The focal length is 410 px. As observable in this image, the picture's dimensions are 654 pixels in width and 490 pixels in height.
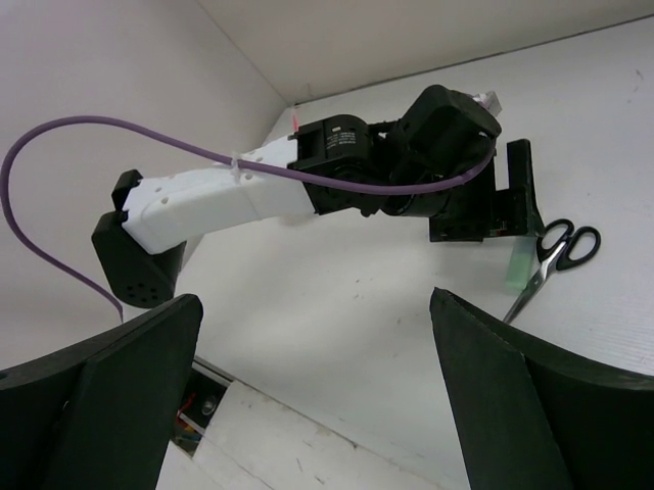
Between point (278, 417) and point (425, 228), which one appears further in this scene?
point (425, 228)

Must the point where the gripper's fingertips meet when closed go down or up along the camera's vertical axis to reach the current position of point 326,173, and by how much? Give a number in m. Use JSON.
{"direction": "up", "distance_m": 0.080}

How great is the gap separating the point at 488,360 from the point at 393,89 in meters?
0.872

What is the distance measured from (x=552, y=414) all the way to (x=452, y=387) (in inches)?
2.31

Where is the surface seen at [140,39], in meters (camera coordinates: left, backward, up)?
(0.422, -0.894, 0.468)

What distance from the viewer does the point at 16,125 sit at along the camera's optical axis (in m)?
0.746

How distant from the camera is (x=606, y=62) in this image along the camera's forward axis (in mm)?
580

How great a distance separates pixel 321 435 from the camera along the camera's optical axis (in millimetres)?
508

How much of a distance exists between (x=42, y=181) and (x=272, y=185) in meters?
0.674

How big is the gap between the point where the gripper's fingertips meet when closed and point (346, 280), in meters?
0.486

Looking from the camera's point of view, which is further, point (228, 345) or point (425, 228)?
point (228, 345)

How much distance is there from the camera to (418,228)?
0.608 metres

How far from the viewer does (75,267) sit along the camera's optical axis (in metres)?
0.832

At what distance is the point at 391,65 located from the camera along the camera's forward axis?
0.898 m

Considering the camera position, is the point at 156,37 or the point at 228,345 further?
the point at 156,37

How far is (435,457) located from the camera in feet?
1.369

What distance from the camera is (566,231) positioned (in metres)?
0.467

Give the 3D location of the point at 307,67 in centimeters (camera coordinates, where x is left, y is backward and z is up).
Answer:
(5.6, -102.5, 45.9)

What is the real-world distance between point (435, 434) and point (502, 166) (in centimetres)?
35.6

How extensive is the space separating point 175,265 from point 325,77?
30.00 inches

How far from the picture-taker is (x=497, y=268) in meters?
0.497

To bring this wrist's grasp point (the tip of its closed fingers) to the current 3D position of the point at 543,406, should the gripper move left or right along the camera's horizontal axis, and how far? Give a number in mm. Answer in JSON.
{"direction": "right", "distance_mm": 43}

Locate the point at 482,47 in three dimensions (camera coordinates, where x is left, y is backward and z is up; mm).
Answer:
(-293, -763, 383)

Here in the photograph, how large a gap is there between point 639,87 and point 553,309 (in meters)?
0.337

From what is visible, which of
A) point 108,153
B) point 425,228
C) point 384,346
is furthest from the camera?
point 108,153

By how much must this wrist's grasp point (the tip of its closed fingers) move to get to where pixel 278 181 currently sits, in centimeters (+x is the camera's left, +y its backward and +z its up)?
(3.8, -19.5, 7.6)

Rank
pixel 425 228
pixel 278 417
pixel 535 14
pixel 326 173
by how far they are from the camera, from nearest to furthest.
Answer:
pixel 326 173 → pixel 278 417 → pixel 425 228 → pixel 535 14
